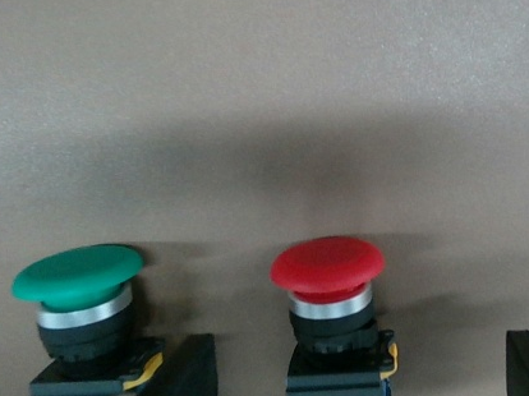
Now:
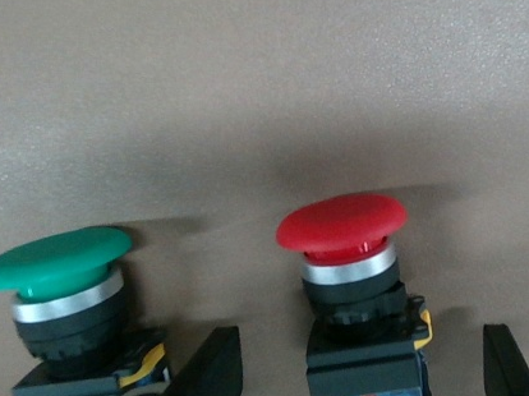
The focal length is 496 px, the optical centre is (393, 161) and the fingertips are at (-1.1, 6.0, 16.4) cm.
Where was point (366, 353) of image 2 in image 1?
[338, 379]
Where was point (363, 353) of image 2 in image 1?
[336, 379]
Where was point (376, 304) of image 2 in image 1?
[350, 338]
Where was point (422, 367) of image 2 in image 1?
[386, 392]
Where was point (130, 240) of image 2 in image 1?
[141, 260]
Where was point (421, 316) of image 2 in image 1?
[388, 350]
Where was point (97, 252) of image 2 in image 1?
[112, 272]
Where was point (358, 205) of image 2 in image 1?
[344, 250]
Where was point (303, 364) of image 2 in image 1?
[284, 381]
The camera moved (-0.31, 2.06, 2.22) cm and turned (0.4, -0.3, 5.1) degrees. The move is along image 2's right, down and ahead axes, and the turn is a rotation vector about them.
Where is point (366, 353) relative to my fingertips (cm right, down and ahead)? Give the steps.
In image 1: (338, 379)
Lens distortion: small
Corrected for the turn = (338, 379) rotated by (-0.4, 0.3, -5.1) degrees = (360, 387)
Disparity in y = 387 − 353 = 34 px
Pixels from centre = 387 − 161 = 226 px
Depth = (focal length × move down − pixels from centre × move ahead) ÷ disparity = (496 × 2.06 − 226 × 2.22) ÷ 34 = (1021.76 − 501.72) ÷ 34 = 520.04 ÷ 34 = 15.3 cm
Right of the camera = (x − centre x) × depth ÷ focal length = (366 − 393) × 15.3 ÷ 496 = -0.8 cm
Down from the camera = (y − centre y) × depth ÷ focal length = (353 − 161) × 15.3 ÷ 496 = 5.9 cm
Offset = (right, down, depth) − fingertips = (-0.8, 5.9, 15.3) − (-1.1, 6.0, 16.4) = (0.3, -0.1, -1.1) cm
Would the fingertips close on that exact spot? yes
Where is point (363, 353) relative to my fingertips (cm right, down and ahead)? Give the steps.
In image 1: (336, 379)
Lens distortion: small
Corrected for the turn = (336, 379) rotated by (-0.4, 0.3, -5.1) degrees = (358, 387)
Disparity in y = 387 − 353 = 34 px
Pixels from centre = 387 − 161 = 226 px
Depth = (focal length × move down − pixels from centre × move ahead) ÷ disparity = (496 × 2.06 − 226 × 2.22) ÷ 34 = (1021.76 − 501.72) ÷ 34 = 520.04 ÷ 34 = 15.3 cm
Right of the camera = (x − centre x) × depth ÷ focal length = (363 − 393) × 15.3 ÷ 496 = -0.9 cm
Down from the camera = (y − centre y) × depth ÷ focal length = (353 − 161) × 15.3 ÷ 496 = 5.9 cm
Offset = (right, down, depth) − fingertips = (-0.9, 5.9, 15.3) − (-1.1, 6.0, 16.4) = (0.2, -0.1, -1.1) cm
Would the fingertips close on that exact spot? yes
